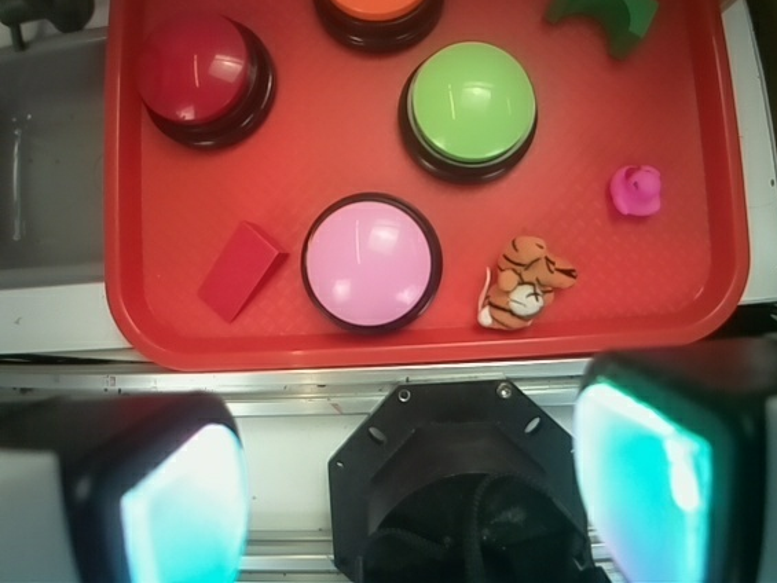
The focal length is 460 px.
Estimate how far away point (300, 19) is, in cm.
32.1
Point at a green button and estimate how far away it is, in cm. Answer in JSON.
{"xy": [471, 107], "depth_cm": 28.2}
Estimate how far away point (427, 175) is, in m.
0.315
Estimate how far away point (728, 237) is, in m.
0.303
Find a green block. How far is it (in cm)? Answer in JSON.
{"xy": [604, 4], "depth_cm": 30.8}
